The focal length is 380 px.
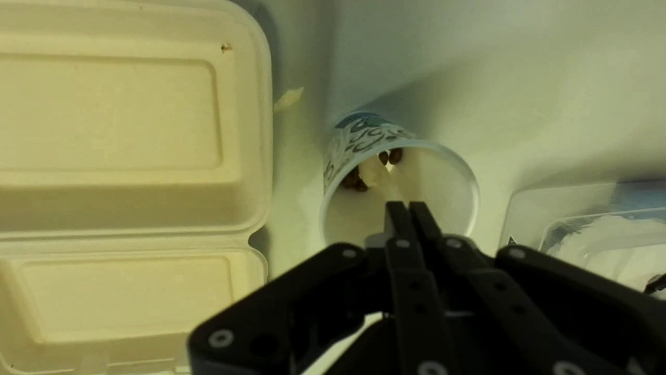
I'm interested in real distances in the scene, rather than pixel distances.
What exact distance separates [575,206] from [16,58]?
0.448 metres

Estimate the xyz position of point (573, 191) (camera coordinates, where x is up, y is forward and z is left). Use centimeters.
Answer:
(-0.3, 34.7, -21.7)

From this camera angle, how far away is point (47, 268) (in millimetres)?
313

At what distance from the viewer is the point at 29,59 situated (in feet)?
0.799

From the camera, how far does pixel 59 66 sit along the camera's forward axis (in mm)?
247

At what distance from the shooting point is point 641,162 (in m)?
0.346

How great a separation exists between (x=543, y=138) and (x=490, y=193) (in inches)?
2.46

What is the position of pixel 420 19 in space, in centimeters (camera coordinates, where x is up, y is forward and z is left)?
(11.7, 26.5, -5.9)

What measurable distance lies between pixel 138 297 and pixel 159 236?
106 mm

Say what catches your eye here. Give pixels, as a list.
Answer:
- spoon (384,181)

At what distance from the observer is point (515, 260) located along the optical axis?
0.116m

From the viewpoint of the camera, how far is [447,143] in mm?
311

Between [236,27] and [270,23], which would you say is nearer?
[236,27]

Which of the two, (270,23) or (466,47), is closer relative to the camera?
(270,23)

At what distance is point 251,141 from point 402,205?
0.441 feet

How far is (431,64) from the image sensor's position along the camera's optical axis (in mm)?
280

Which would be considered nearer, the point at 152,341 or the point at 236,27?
the point at 236,27

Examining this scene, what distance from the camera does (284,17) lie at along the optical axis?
253 millimetres
